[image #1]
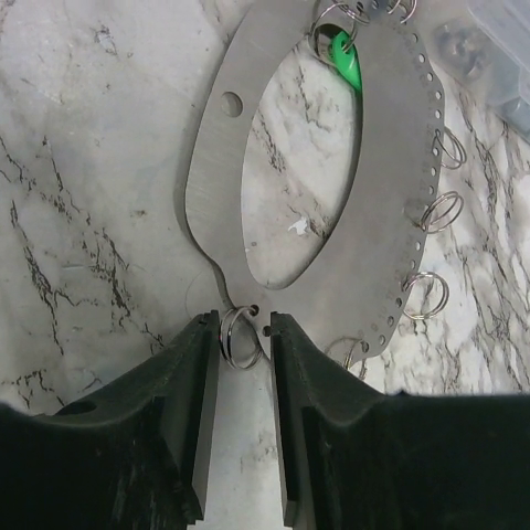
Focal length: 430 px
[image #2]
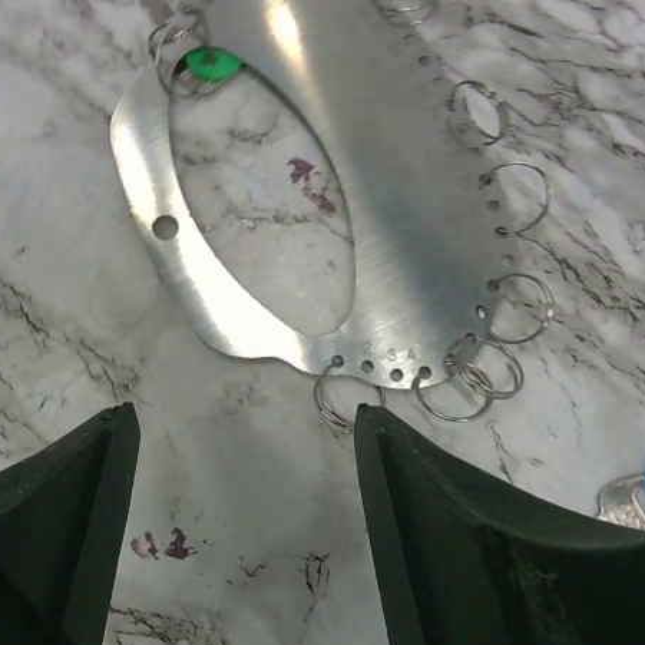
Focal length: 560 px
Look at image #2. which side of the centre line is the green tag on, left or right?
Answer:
Left.
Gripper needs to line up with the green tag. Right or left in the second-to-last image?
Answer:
Right.
